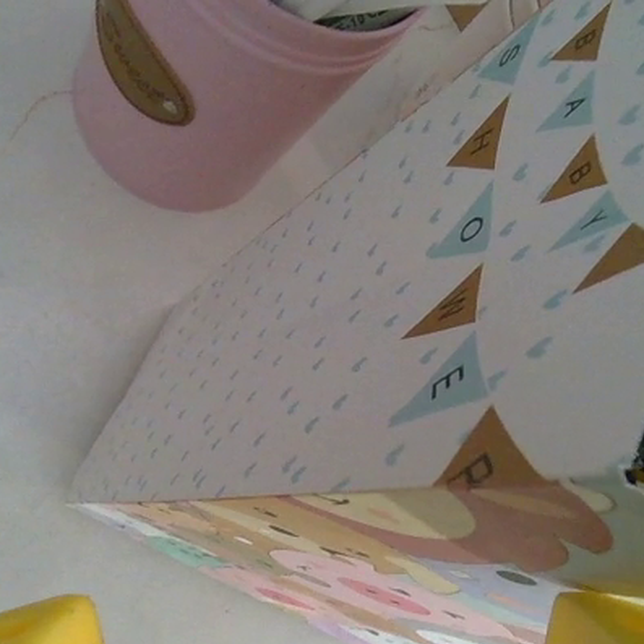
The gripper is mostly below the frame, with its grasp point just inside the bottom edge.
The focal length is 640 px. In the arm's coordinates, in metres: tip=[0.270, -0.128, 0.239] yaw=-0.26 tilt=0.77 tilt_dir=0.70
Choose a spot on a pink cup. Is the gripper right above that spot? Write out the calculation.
Pink cup: pixel (195, 90)
Spot straight below the gripper: (86, 536)
Offset right in the image ≈ 0.015 m
Offset up in the image ≈ 0.162 m
Image right, in the arm's axes = (cos(yaw), sin(yaw)) = (cos(-0.26), sin(-0.26)) = (0.966, -0.257)
Image up, in the arm's axes = (-sin(yaw), cos(yaw)) = (0.257, 0.966)
Move = offset right × image right + offset up × image up = 0.015 × (0.966, -0.257) + 0.162 × (0.257, 0.966) = (0.056, 0.153) m
New position = tip + move = (0.270, -0.128) + (0.056, 0.153) = (0.326, 0.025) m
Distance to move = √(0.056² + 0.153²) = 0.163 m
Lined up (within 0.02 m)? 0.163 ≥ 0.02, so no
